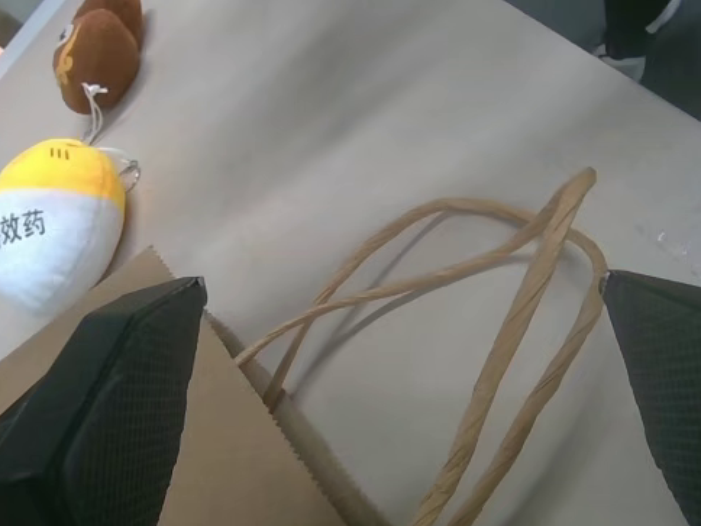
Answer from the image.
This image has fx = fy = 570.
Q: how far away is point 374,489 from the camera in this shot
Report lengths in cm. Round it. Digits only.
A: 14
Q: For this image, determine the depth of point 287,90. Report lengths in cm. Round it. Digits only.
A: 25
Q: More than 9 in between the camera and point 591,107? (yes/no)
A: no
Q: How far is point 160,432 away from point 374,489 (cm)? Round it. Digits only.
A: 8
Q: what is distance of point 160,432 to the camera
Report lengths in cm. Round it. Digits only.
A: 8
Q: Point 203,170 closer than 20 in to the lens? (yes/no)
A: yes
